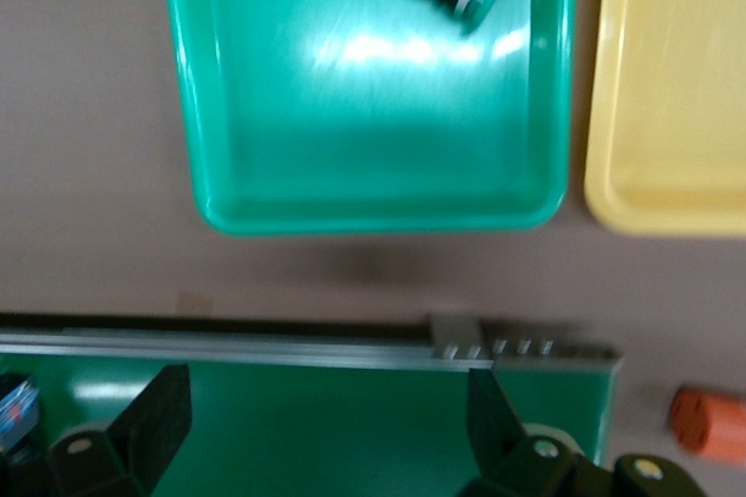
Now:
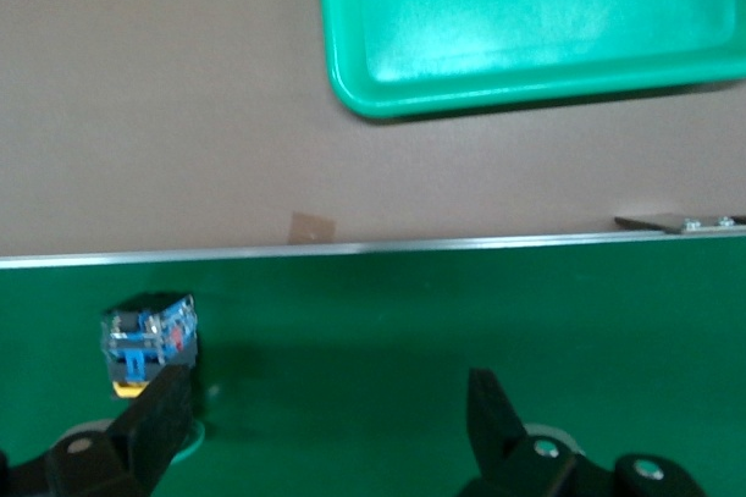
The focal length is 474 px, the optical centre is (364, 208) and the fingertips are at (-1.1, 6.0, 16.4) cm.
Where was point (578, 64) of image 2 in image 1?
[401, 199]
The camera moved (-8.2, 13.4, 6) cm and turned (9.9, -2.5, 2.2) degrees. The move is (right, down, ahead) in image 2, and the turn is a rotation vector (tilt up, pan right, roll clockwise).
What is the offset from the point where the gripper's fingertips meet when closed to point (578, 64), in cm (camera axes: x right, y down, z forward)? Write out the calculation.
Same point in image 1: (401, 199)
Lens distortion: small
Corrected for the turn = (401, 199) rotated by (-9.9, 2.5, -2.2) degrees = (424, 280)
Shift in y = 280 − 64 = 216 px
Pixels from centre = 280 − 208 = 72 px
Depth = (focal length × move down − pixels from centre × move ahead) / shift = (474 × 13.4 − 72 × 6) / 216 = (6351.6 − 432) / 216 = 5919.6 / 216 = 27.4 cm
Right of the camera ≈ 12.5 cm
Down from the camera ≈ -8.4 cm
From the fingertips = (right, down, depth) − fingertips = (12.5, -8.4, 27.4) − (-1.1, 6.0, 16.4) = (13.6, -14.4, 11.0) cm
Between the fingers? no
